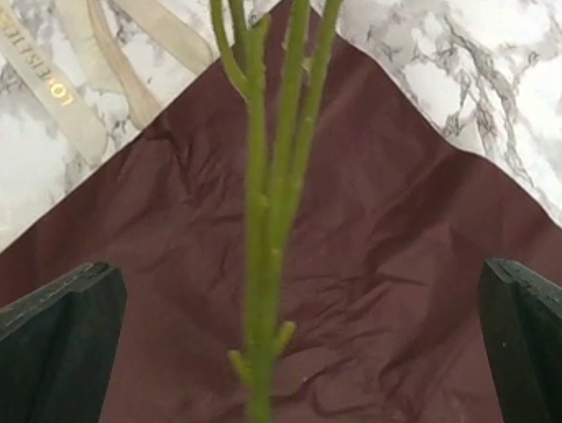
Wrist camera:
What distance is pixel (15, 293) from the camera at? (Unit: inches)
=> 16.5
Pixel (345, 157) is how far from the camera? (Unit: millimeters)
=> 466
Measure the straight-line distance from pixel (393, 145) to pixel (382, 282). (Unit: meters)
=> 0.104
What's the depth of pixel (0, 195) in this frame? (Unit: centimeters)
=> 45.2
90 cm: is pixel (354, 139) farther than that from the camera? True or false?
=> false
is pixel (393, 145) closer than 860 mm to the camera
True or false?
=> true
